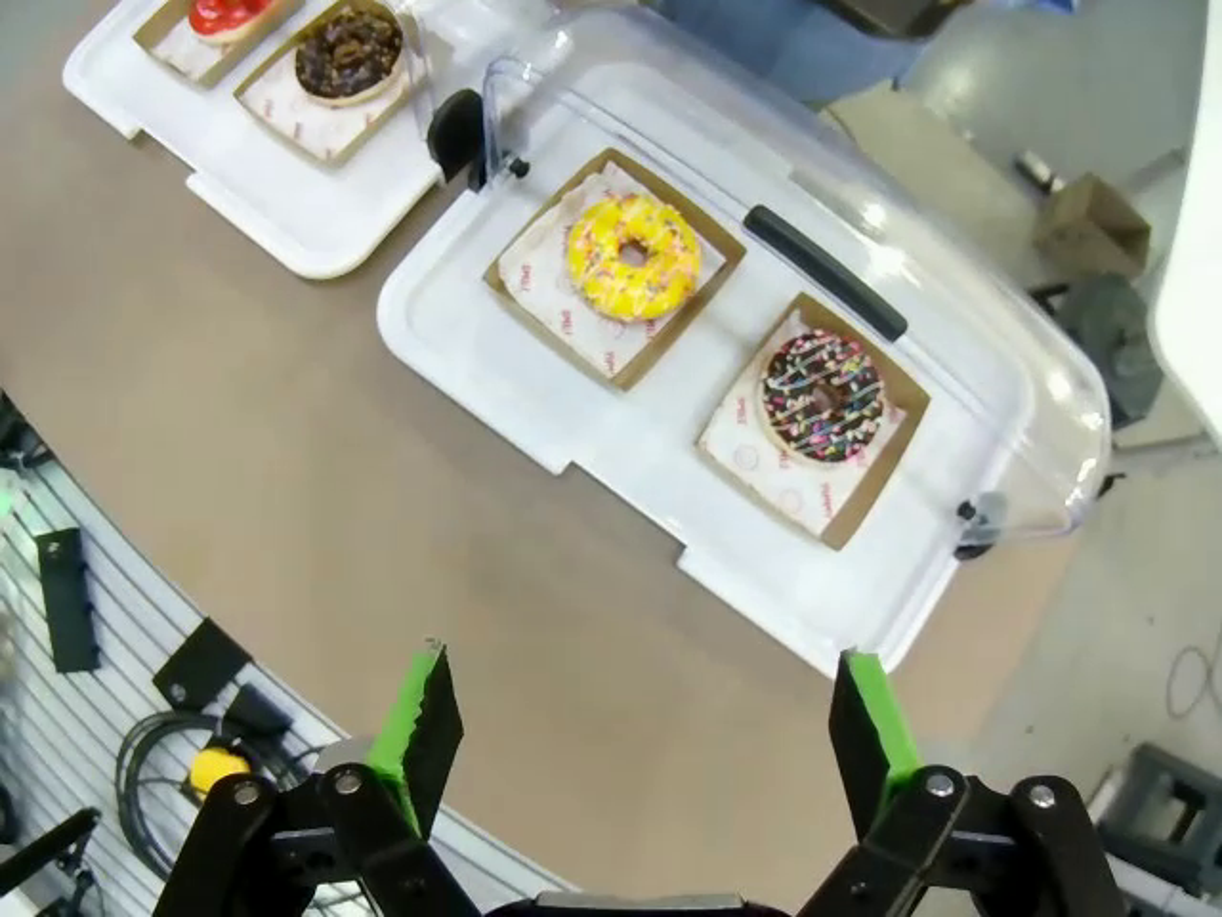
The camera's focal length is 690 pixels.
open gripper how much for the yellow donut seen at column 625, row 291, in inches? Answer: 3.7
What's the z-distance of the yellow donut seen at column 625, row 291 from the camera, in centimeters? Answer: 46.1
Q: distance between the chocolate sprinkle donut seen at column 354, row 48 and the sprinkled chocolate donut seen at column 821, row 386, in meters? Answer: 0.456
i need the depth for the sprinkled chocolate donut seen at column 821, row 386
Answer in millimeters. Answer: 474
